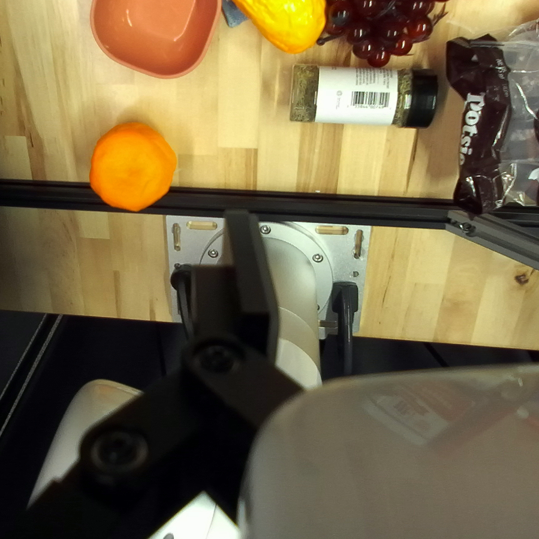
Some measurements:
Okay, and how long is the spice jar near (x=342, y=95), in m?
Best guess, 0.107 m.
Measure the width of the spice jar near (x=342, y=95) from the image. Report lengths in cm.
Maybe 4.1 cm.
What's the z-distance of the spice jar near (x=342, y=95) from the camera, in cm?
47.3 cm from the camera.
